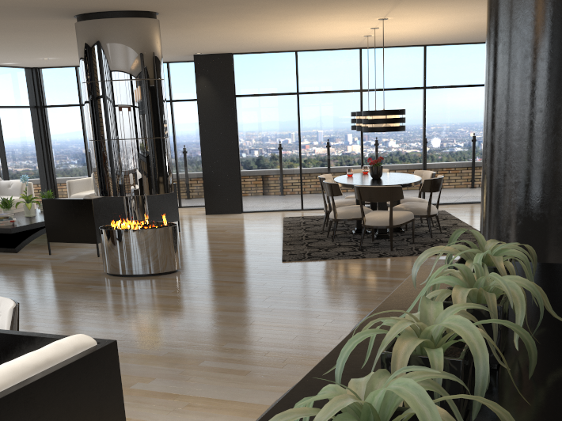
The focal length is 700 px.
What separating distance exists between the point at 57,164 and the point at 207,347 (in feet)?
32.3

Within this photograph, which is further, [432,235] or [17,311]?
[432,235]

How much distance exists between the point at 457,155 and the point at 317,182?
8.36 feet

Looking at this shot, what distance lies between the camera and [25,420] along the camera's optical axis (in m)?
2.46

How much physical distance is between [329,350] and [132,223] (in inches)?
140

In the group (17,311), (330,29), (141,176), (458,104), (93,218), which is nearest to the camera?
(17,311)

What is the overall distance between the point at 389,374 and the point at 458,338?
34 cm

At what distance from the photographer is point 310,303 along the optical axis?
20.7 ft

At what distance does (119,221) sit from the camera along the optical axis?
7.89m

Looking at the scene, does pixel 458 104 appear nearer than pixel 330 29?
No

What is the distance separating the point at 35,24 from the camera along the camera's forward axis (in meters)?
8.10

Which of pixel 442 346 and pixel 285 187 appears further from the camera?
pixel 285 187

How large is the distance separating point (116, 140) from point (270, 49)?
5.17 m

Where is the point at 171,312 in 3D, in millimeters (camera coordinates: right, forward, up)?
(-984, 6225, -909)

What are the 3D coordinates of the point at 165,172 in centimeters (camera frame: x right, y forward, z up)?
(-125, 773, 40)

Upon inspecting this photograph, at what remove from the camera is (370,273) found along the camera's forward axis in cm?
742

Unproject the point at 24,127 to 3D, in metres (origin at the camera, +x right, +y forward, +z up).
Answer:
(-4.80, 13.55, 1.53)

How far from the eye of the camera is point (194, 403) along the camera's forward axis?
4.09 m

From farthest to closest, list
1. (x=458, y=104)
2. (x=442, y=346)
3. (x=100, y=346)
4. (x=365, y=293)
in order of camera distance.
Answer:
(x=458, y=104) > (x=365, y=293) > (x=100, y=346) > (x=442, y=346)

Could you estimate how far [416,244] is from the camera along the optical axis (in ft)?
29.3

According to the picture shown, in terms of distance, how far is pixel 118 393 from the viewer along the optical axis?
296 cm

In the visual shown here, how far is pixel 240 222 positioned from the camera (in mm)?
11635

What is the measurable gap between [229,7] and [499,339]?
6467 mm
